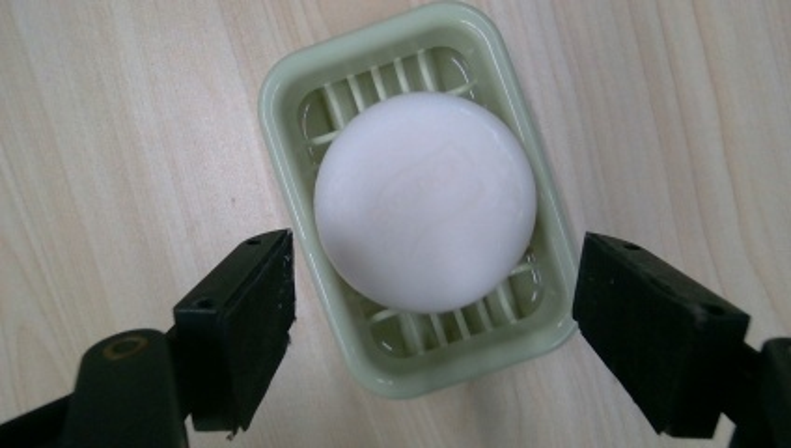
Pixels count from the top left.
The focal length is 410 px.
Is the round white soap bar too wide to go between the gripper's fingers at their full opening of 3.4 cm?
Answer: yes
In the displayed image, does the round white soap bar lie down or up relative to the pale green slatted soap dish at column 280, row 103?
Answer: down
To bring the pale green slatted soap dish at column 280, row 103 to the round white soap bar, should the robot move it toward the left or the right side of the image?
Answer: right
